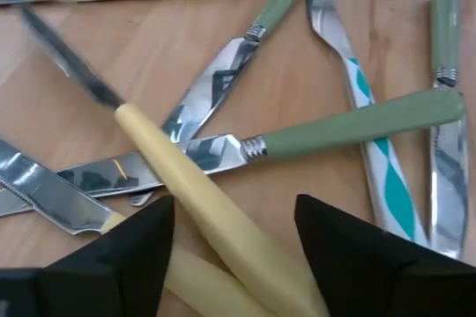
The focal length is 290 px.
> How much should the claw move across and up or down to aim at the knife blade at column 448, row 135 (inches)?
4.3 inches right and 0.8 inches up.
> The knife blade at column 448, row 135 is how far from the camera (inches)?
About 5.5 inches.
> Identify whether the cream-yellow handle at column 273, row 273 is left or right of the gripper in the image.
Looks like right.
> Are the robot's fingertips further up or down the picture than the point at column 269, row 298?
In the picture, the robot's fingertips appear further up.
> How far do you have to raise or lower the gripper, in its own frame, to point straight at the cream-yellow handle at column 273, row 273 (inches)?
That's 0.4 inches down, gripper frame.
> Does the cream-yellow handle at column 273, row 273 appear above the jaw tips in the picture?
No.
